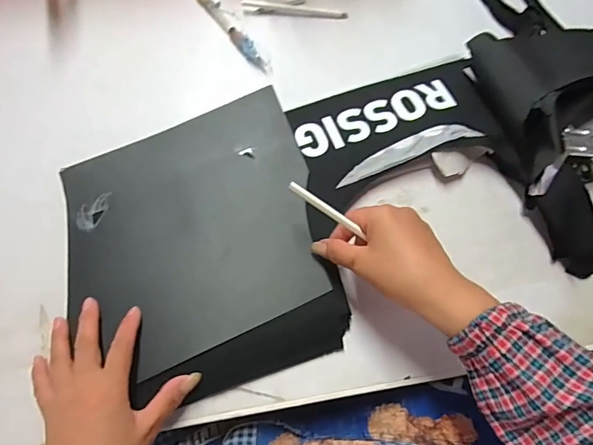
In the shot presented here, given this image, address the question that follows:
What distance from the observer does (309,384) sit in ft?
1.26

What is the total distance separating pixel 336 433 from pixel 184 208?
278 mm

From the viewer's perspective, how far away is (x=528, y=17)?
55.5 centimetres

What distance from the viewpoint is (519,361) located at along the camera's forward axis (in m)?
0.29

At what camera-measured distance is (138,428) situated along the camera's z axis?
0.32 m

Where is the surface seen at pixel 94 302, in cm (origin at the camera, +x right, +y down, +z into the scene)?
(-18.9, 7.5, 38.2)

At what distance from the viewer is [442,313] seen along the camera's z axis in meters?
0.32

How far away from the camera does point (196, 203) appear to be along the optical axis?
1.469 feet

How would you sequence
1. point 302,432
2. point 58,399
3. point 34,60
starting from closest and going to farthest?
point 58,399
point 302,432
point 34,60

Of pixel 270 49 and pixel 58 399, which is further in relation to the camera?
pixel 270 49

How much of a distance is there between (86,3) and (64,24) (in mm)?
42

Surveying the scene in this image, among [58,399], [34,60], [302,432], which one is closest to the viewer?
[58,399]

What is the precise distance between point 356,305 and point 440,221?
133mm

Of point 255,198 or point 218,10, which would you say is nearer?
point 255,198

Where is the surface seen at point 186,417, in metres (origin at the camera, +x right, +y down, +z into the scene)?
(-0.100, 0.176, 0.365)

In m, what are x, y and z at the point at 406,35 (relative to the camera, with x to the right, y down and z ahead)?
(0.135, -0.230, 0.565)

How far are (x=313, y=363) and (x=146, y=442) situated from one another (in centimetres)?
16.0

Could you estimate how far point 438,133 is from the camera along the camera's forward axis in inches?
18.50

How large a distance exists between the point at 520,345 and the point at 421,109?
11.01 inches

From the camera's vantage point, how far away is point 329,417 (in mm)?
420

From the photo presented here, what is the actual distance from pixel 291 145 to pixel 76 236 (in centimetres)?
24.0

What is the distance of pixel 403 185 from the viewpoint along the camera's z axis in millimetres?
469
